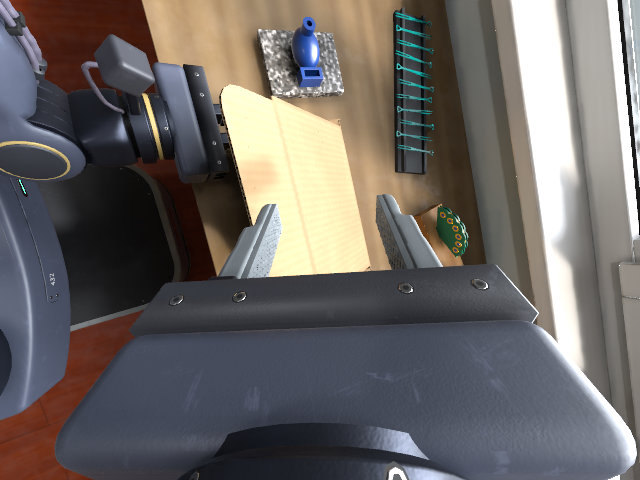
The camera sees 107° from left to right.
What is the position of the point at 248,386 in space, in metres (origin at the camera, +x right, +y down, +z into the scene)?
(-0.015, 0.031, 0.051)

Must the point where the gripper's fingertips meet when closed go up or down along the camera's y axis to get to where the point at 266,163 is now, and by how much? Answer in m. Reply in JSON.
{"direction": "up", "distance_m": 0.048}

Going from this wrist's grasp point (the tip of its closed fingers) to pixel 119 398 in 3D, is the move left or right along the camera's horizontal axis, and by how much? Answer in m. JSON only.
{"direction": "left", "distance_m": 0.049}

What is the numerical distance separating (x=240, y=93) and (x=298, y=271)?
0.158m

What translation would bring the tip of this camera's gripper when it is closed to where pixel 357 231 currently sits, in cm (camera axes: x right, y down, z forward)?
(5.0, 0.6, 18.7)

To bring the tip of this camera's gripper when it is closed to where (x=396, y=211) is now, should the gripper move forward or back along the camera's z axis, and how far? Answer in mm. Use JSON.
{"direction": "back", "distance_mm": 29}

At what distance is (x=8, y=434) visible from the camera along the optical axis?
0.831 metres

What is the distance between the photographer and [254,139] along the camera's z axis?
200 mm

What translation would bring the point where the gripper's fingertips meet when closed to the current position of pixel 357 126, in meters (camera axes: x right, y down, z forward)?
(0.065, -0.193, 0.282)

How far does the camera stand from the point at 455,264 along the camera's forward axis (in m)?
0.504

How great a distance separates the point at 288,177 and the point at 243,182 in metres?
0.058

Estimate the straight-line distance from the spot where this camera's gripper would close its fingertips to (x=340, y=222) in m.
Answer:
0.148

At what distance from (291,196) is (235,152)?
0.218 ft

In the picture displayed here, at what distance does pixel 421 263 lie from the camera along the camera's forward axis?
0.314ft

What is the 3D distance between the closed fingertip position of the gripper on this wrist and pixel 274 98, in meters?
0.145

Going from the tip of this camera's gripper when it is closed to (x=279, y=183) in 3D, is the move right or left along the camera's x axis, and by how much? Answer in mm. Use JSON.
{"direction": "left", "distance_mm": 42}

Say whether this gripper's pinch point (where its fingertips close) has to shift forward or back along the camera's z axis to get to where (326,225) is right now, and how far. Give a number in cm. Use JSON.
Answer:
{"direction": "forward", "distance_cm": 11.5}

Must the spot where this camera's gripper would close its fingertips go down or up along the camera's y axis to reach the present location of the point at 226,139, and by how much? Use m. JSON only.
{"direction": "up", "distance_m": 0.097}

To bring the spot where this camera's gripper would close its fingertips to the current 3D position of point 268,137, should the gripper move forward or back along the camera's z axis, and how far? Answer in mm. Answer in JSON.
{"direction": "forward", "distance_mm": 52}

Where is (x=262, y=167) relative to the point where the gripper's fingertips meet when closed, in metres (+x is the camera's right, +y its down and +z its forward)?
(-0.054, -0.043, 0.040)
